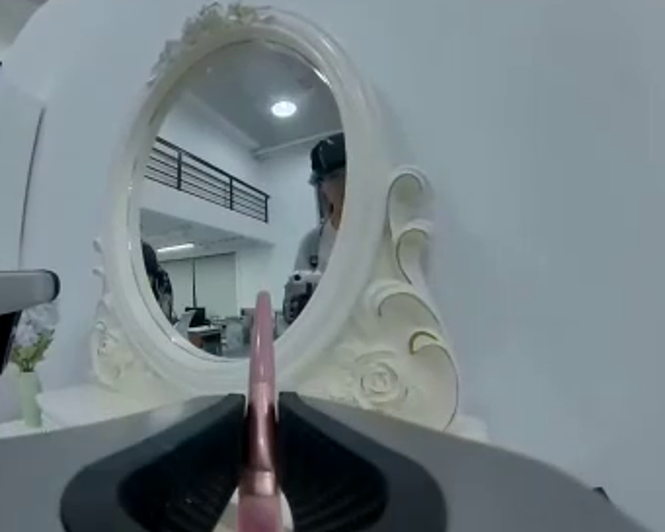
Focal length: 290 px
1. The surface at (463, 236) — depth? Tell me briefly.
Depth: 33.1 cm.
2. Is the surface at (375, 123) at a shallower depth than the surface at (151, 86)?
yes
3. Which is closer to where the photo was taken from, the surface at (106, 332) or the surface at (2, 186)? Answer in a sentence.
It's the surface at (106, 332).
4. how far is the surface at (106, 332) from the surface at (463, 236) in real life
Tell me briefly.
Around 62.6 cm.
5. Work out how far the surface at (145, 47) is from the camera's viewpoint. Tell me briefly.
54.8 cm from the camera.
